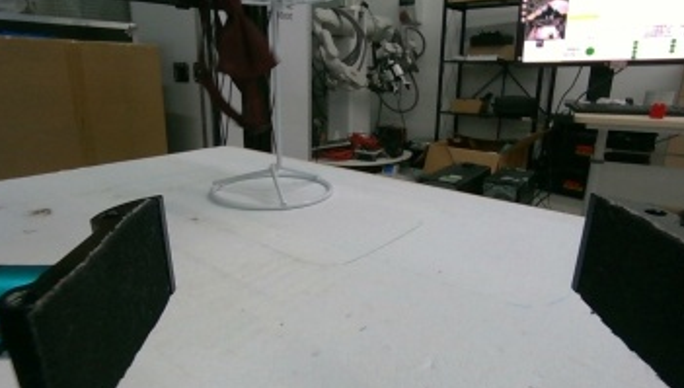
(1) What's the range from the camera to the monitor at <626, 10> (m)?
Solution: 1.47
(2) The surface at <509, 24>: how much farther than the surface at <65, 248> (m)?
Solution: 2.89
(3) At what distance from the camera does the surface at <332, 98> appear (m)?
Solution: 3.51
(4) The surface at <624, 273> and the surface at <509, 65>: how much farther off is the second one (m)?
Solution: 3.16
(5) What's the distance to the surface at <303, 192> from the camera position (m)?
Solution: 0.48
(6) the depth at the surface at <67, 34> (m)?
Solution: 2.01
